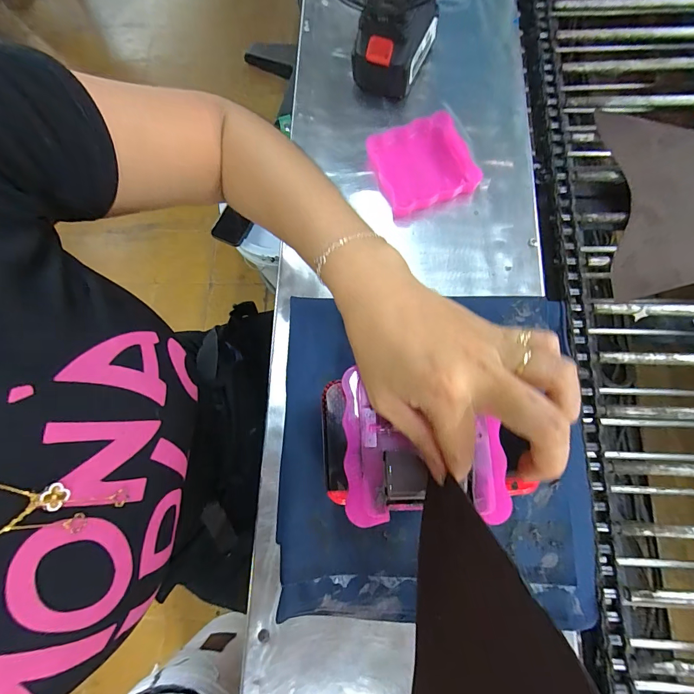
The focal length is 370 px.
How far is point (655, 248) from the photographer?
0.43 metres

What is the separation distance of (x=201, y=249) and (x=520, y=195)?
43.82 inches

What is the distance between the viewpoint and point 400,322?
0.645ft

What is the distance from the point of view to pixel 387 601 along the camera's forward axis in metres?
0.34

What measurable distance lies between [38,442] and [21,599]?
7.1 centimetres

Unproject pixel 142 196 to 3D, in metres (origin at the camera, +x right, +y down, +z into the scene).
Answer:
(-0.153, -0.113, 0.278)

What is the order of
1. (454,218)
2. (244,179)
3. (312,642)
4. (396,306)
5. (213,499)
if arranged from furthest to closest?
(454,218) → (213,499) → (312,642) → (244,179) → (396,306)

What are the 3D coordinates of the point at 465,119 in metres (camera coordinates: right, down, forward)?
(0.151, -0.288, 0.471)

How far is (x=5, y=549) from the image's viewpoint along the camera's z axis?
0.541ft

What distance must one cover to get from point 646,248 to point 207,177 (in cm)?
48.1

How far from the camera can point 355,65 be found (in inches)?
18.27

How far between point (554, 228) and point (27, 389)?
20.10 inches

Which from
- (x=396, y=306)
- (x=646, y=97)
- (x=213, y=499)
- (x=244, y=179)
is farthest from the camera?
(x=646, y=97)

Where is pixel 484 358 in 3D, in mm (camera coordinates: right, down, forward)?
(67, 5, 183)

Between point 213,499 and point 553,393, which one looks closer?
point 553,393

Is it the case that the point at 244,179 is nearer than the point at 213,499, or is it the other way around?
the point at 244,179

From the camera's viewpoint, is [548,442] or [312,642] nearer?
[548,442]

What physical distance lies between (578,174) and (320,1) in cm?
43.3

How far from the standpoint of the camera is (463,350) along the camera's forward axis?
18.4 centimetres

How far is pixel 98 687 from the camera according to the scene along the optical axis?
98.3cm

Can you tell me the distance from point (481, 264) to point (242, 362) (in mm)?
306

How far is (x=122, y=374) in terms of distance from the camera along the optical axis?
213 mm

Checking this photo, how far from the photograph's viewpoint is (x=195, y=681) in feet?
2.29
